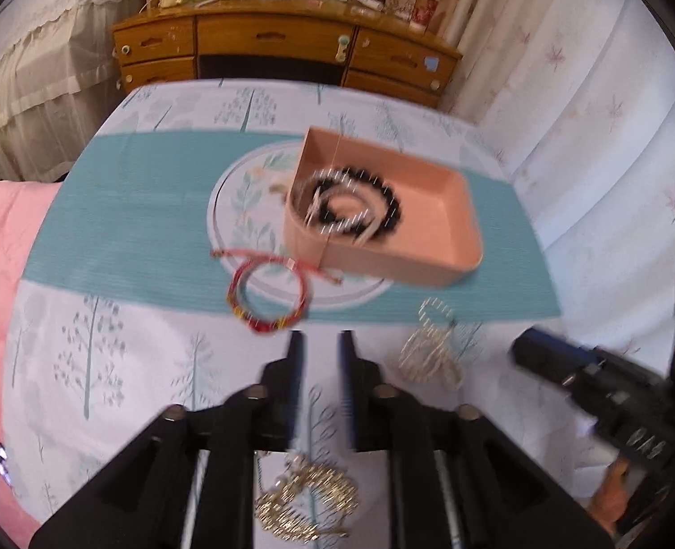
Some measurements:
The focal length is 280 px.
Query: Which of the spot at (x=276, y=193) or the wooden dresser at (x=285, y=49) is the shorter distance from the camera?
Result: The spot at (x=276, y=193)
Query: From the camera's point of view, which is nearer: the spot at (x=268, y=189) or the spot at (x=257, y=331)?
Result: The spot at (x=257, y=331)
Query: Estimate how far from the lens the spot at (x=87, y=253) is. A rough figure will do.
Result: 18 cm
